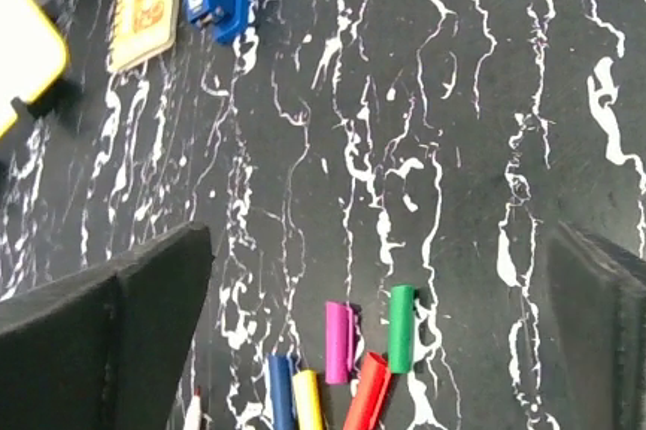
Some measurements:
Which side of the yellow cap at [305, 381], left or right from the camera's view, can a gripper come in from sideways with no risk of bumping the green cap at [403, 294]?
left
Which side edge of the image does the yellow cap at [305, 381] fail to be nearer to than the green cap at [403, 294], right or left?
right
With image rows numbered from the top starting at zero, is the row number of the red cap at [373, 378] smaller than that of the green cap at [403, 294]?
no
